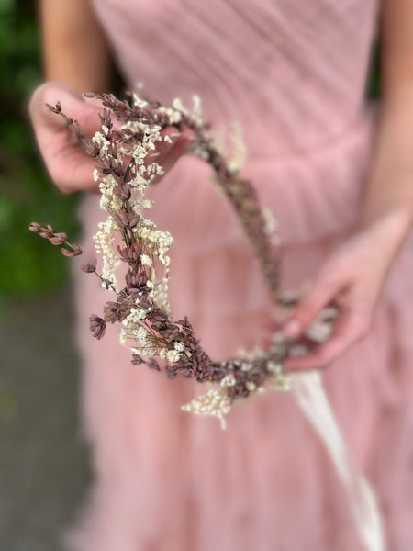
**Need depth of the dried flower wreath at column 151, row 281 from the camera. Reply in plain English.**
0.469 metres.

